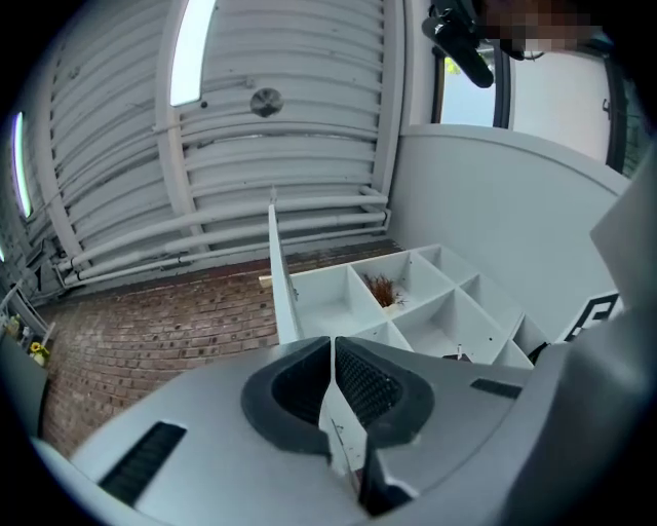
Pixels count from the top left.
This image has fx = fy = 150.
In camera coordinates, the spot at column 228, row 285 has a depth of 0.986 meters.
As for the spot at column 377, row 215 and the spot at column 422, row 330, the farther away is the spot at column 377, row 215.
Judging by eye, the spot at column 309, row 207 is 1.114 meters from the camera.
Going straight from the spot at column 462, row 212 to the spot at column 309, row 207 covers 1.108 meters.
In camera coordinates, the spot at column 462, row 212 has a depth of 0.873 meters.
From the viewpoint of this photo, the spot at column 442, row 331 is 0.663 meters away.
